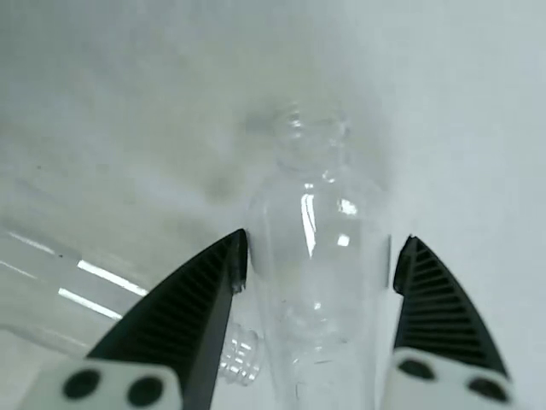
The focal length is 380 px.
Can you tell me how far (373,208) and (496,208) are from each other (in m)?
0.04

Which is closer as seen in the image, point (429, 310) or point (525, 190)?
point (429, 310)

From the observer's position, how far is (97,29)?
12.2 centimetres

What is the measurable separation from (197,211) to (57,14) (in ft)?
0.26

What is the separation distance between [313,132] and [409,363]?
80 millimetres

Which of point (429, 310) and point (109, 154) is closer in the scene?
point (429, 310)

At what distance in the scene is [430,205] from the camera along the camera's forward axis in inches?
5.58

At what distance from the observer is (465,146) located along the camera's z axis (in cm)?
13.2

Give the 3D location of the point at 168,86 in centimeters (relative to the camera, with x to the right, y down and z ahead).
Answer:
(-3.7, -4.0, 12.9)

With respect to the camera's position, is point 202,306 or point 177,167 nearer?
point 202,306

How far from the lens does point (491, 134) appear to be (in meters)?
0.13

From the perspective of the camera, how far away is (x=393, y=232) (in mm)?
147

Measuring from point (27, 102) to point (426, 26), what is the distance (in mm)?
134

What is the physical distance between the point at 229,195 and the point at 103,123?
0.164ft

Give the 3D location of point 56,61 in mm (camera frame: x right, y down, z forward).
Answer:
(-73, -47, 126)

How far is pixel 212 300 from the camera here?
0.10 meters

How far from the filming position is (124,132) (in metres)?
0.14

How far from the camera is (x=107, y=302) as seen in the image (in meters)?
0.17

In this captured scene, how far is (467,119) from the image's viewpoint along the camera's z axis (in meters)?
0.13

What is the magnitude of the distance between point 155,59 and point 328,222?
81 millimetres

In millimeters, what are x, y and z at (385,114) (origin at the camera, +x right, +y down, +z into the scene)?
(36, -31, 130)
